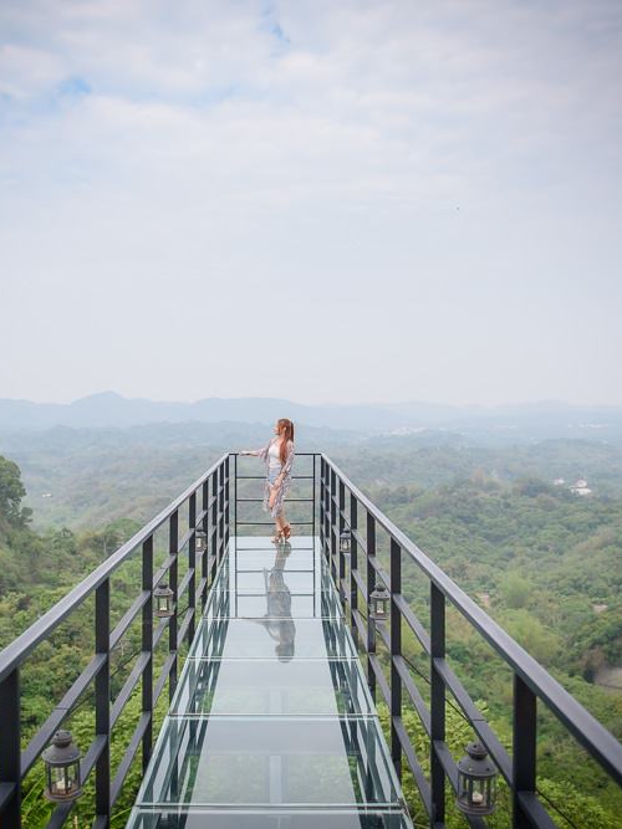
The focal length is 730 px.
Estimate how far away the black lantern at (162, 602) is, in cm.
345.4
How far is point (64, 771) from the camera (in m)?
1.813
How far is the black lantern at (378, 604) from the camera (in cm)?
358.7
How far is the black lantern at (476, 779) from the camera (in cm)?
174.1
